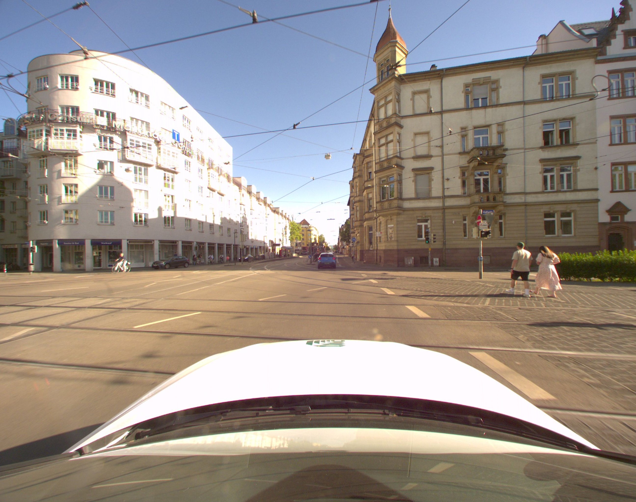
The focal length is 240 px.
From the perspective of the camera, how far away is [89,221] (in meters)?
25.7

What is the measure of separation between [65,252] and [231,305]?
119 ft

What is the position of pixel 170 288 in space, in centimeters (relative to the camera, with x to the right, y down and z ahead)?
(-759, 192, 1191)

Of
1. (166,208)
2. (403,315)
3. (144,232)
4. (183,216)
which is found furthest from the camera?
(183,216)

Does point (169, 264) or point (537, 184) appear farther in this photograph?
point (169, 264)

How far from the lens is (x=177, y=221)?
31.7 m

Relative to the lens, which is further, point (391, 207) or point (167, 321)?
point (391, 207)

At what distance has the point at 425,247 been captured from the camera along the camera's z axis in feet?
72.8

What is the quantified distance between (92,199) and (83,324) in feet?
91.7

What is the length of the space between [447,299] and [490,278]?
25.6 feet

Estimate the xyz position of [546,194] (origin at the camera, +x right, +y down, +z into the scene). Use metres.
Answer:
(19.22, -4.69, 20.40)

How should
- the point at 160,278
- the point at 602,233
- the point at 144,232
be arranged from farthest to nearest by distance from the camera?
the point at 144,232 → the point at 602,233 → the point at 160,278

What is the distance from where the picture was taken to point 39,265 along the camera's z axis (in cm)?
2622

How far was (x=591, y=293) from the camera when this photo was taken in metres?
8.62

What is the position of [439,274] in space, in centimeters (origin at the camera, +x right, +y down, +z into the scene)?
(790, 167, 1614)

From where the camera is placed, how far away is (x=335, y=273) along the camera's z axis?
17407 mm

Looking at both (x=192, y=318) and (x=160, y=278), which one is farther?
(x=160, y=278)

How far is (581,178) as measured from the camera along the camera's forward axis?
65.5 ft

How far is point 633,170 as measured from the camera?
768 inches

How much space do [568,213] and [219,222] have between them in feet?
153

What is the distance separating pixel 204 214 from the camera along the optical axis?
38.0m

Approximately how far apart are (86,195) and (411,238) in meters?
34.3

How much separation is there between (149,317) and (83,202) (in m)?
28.9
